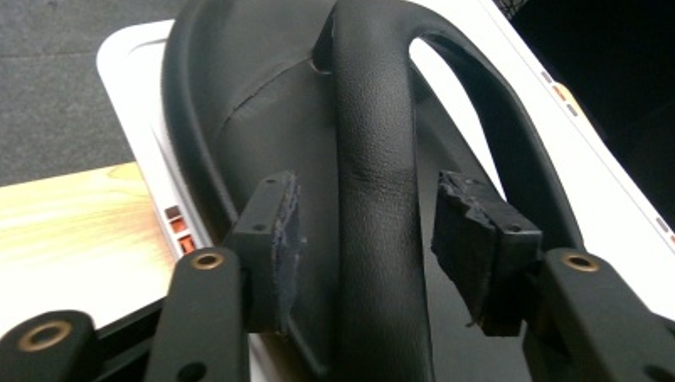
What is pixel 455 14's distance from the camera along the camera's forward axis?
0.789 feet

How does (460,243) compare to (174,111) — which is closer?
(460,243)

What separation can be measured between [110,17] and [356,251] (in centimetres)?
127.7

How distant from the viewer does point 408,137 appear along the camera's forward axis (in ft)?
0.36

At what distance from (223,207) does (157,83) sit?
71mm

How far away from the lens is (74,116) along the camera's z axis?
90.6 centimetres

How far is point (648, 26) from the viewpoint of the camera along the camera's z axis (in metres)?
0.85

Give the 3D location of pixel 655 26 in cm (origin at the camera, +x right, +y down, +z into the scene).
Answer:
(72.5, -37.6, 84.5)

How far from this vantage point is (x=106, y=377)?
57mm

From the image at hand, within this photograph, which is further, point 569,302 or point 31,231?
point 31,231

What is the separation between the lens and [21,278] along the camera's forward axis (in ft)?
0.82

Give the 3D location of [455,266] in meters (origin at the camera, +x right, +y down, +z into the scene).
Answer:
(0.031, 0.020, 0.095)

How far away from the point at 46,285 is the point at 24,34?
3.439ft

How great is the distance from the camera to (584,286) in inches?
2.54

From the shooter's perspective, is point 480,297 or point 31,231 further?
point 31,231

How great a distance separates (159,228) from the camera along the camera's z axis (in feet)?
0.95

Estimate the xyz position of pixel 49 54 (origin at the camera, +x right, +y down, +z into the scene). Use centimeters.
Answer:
(-75.9, -35.9, 94.7)

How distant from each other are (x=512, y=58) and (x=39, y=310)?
14.08 inches

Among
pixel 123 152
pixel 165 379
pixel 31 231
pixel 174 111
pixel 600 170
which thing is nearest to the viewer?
pixel 165 379

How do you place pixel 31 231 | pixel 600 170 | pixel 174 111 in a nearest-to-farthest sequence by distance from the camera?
1. pixel 174 111
2. pixel 600 170
3. pixel 31 231

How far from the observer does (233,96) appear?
6.31 inches

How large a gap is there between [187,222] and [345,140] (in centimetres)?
6.0

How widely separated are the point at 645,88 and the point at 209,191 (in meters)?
1.13
